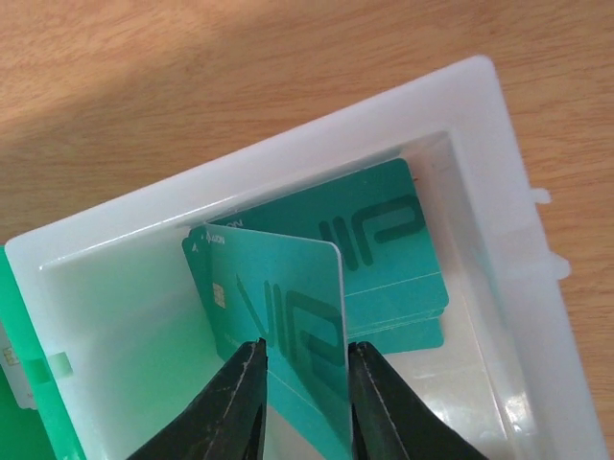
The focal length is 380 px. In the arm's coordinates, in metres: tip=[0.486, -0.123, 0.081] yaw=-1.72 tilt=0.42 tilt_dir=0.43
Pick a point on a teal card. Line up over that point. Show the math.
Teal card: at (270, 287)
Where the gripper would land: (309, 355)
Error right in the picture ≈ -0.016 m
Error up in the picture ≈ 0.014 m
Picture right, in the arm's axes = (cos(yaw), sin(yaw)) = (cos(-1.72), sin(-1.72)) = (-0.149, -0.989)
Picture up, in the arm's axes = (-sin(yaw), cos(yaw)) = (0.989, -0.149)
Move = error right × picture right + error up × picture up = -0.016 × (-0.149, -0.989) + 0.014 × (0.989, -0.149) = (0.016, 0.014) m
Target = tip + move = (0.486, -0.123) + (0.016, 0.014) = (0.502, -0.109) m
Length of the move = √(0.016² + 0.014²) = 0.021 m
Lined up before the move (within 0.02 m)? 0.021 ≥ 0.02, so no
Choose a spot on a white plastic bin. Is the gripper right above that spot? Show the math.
White plastic bin: at (103, 277)
Where the gripper would land: (309, 355)
Error right in the picture ≈ -0.061 m
Error up in the picture ≈ 0.017 m
Picture right, in the arm's axes = (cos(yaw), sin(yaw)) = (cos(-1.72), sin(-1.72)) = (-0.149, -0.989)
Picture up, in the arm's axes = (-sin(yaw), cos(yaw)) = (0.989, -0.149)
Move = error right × picture right + error up × picture up = -0.061 × (-0.149, -0.989) + 0.017 × (0.989, -0.149) = (0.026, 0.058) m
Target = tip + move = (0.486, -0.123) + (0.026, 0.058) = (0.512, -0.065) m
Length of the move = √(0.026² + 0.058²) = 0.064 m
Lined up (within 0.02 m)? 0.064 ≥ 0.02, so no
